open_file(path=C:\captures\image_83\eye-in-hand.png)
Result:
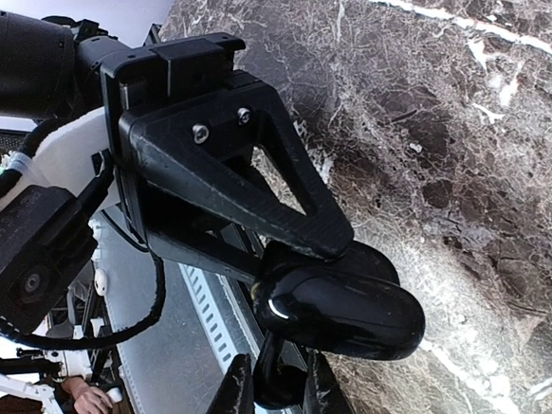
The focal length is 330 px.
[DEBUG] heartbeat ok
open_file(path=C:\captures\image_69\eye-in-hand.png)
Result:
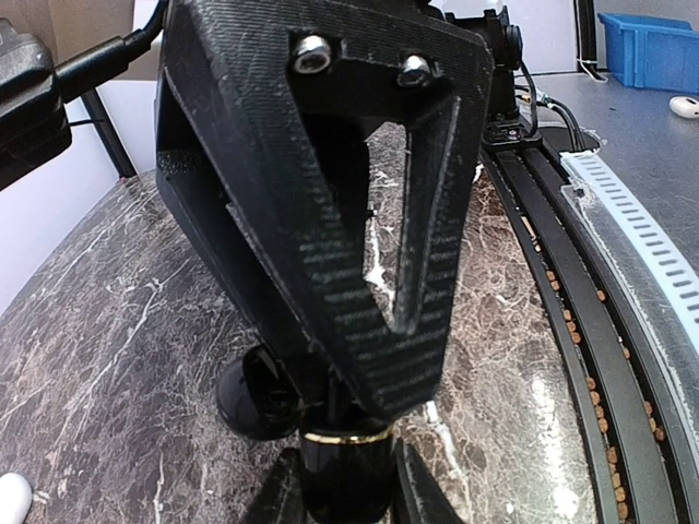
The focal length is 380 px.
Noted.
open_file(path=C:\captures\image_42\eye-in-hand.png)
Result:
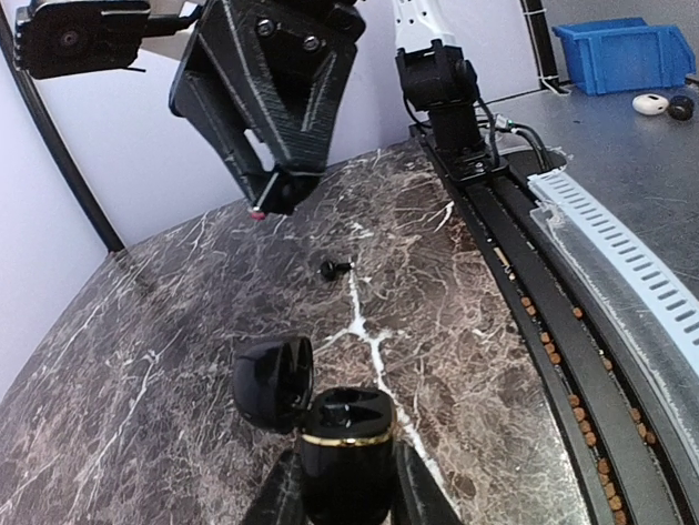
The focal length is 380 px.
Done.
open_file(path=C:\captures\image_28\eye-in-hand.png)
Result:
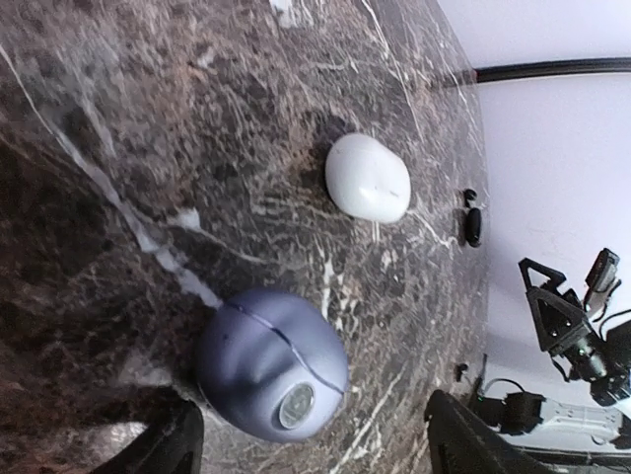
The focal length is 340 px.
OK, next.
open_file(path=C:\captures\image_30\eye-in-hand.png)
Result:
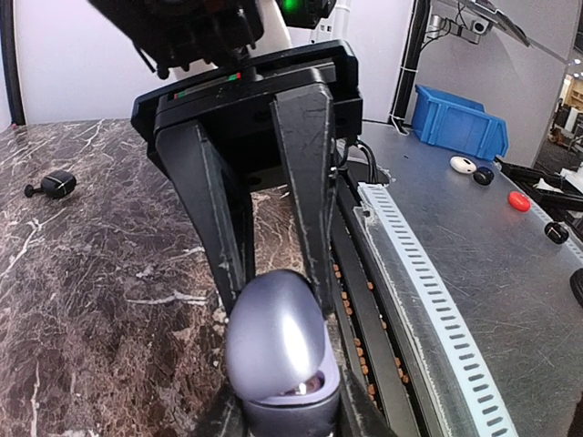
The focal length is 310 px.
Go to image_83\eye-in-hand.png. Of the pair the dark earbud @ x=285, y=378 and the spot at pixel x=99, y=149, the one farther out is the spot at pixel x=99, y=149.
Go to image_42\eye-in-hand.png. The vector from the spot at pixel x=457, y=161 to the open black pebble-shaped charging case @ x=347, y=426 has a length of forty-three centimetres.
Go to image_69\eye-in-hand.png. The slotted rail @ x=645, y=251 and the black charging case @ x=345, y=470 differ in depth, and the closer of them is the black charging case.
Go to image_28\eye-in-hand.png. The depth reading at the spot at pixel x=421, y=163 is twenty-eight centimetres.
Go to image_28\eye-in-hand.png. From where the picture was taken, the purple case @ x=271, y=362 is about nine centimetres away.
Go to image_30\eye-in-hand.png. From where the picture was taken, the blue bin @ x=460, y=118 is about sixty-one centimetres away.
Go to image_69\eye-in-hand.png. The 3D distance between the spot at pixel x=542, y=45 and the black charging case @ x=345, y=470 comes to seventy-five centimetres.
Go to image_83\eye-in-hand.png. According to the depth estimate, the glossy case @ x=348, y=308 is eight centimetres from the camera.
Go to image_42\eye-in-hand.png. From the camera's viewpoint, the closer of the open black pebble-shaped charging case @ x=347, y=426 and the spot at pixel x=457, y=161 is the open black pebble-shaped charging case @ x=347, y=426.
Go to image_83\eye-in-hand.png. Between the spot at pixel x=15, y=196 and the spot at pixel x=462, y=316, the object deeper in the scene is the spot at pixel x=462, y=316.
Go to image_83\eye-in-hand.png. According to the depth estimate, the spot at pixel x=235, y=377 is eight centimetres from the camera.
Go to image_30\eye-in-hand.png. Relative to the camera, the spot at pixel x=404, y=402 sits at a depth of nineteen centimetres.
